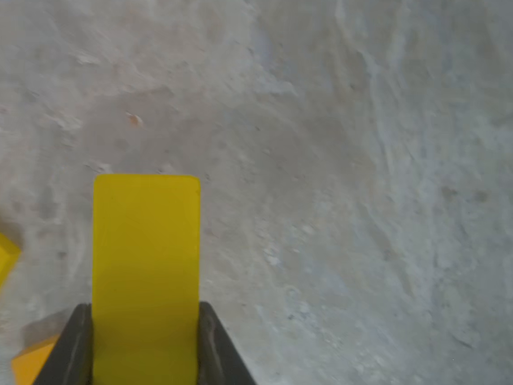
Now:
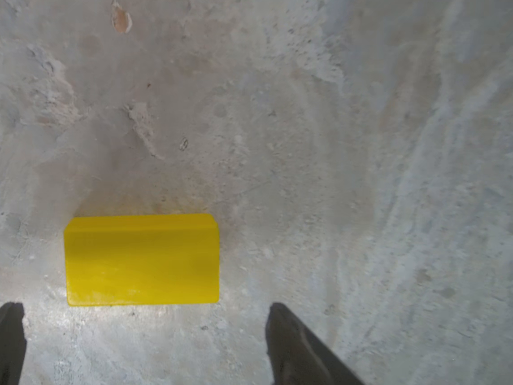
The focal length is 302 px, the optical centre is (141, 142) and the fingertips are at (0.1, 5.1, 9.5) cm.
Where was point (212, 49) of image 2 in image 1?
[197, 110]
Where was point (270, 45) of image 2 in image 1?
[233, 89]
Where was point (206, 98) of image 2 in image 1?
[207, 141]
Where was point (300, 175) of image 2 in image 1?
[300, 161]
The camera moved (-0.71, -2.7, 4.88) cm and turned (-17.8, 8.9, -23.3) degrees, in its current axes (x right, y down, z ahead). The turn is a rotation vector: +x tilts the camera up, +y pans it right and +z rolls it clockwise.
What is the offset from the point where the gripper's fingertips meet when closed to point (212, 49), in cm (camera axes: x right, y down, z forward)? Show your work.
Match in image 1: (197, 110)
Lens distortion: small
Corrected for the turn = (197, 110) rotated by (17.8, -8.9, 23.3) degrees = (181, 30)
Disparity in x = 181 - 212 = -31 px
Pixels from centre = 181 - 141 = 40 px
Depth = (focal length · move right - pixels from centre · move ahead) / disparity = (302 · (-0.71) - 40 · 4.88) / (-31) = (-214.42 - 195.2) / (-31) = -409.62 / (-31) = 13.2 cm
Right of the camera ≈ 3.1 cm
Down from the camera ≈ -3.8 cm
Offset = (right, down, depth) - fingertips = (3.1, -3.8, 13.2) - (0.1, 5.1, 9.5) = (3.0, -8.9, 3.7) cm
If I closed now, would that point be between the fingertips? no
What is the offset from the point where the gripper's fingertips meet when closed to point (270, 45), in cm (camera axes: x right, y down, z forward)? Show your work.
Match in image 1: (233, 89)
Lens distortion: small, but non-square pixels can throw off triangulation
Depth by eye ≈ 12.4 cm
Right of the camera ≈ 5.3 cm
Down from the camera ≈ -3.7 cm
Offset = (right, down, depth) - fingertips = (5.3, -3.7, 12.4) - (0.1, 5.1, 9.5) = (5.2, -8.8, 2.9) cm
If I closed now, would that point be between the fingertips? no
